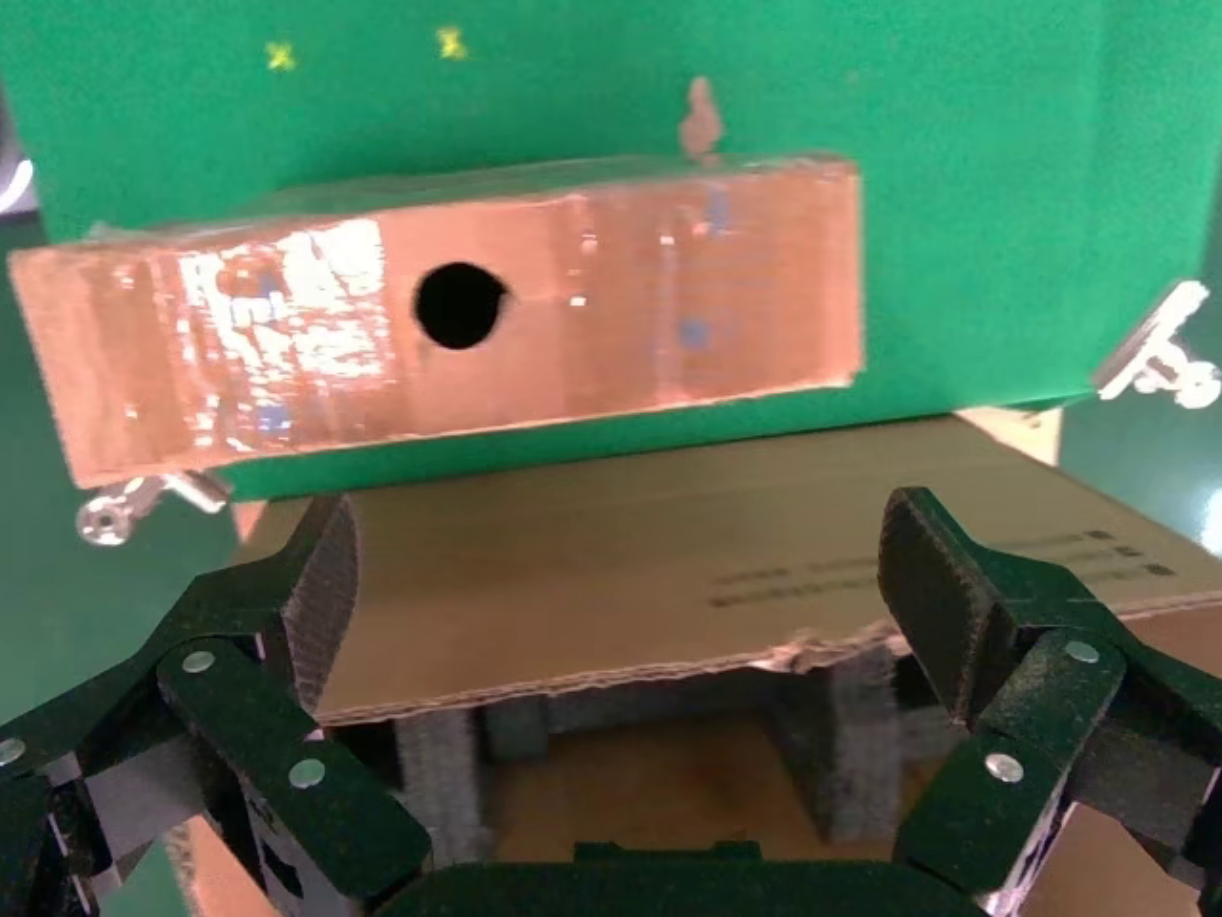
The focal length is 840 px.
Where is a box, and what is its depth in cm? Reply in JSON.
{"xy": [543, 295], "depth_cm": 17.1}
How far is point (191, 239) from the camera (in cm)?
16.5
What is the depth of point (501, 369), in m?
0.175
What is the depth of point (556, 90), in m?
0.363
